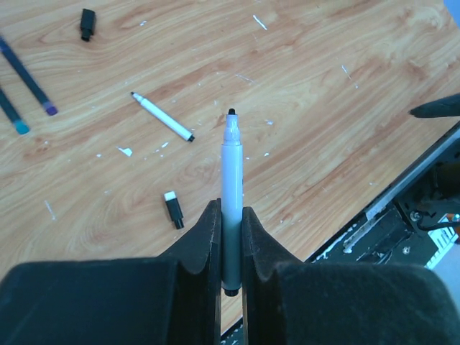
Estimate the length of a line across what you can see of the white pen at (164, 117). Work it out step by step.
Physical span ~ 8.7 cm
Edge pixels: (131, 92), (193, 140)
Span in pixels = sqrt((193 - 131)**2 + (140 - 92)**2) = 78 px
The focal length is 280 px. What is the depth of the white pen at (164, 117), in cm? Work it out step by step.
Depth = focal length * physical span / span in pixels = 280 * 8.7 / 78 = 31.2 cm
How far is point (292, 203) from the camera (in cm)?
35.7
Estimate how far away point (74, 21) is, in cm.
31.1
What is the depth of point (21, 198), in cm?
27.0
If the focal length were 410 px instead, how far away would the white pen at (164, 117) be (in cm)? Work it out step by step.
Depth = focal length * physical span / span in pixels = 410 * 8.7 / 78 = 45.7 cm
